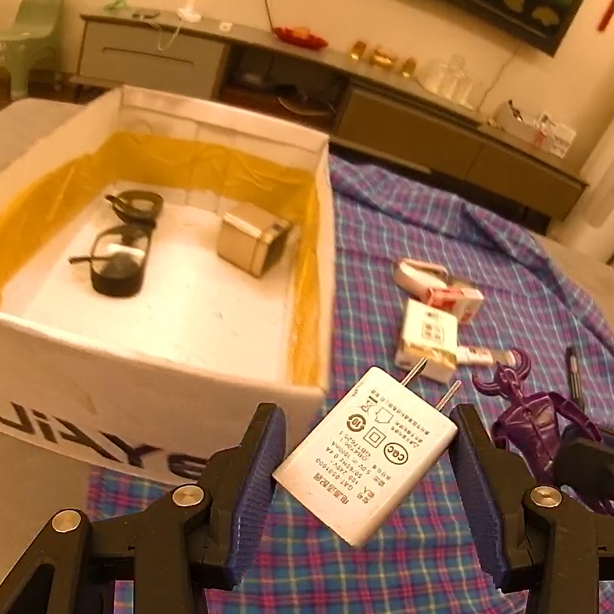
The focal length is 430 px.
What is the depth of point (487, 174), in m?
1.676
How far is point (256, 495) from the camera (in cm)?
8.6
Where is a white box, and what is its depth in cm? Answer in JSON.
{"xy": [148, 383], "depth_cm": 15.8}
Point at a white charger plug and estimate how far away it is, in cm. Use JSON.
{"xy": [382, 436], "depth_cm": 10.4}
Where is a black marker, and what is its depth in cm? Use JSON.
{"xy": [570, 352], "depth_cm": 48.7}
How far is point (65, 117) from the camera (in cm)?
48.2
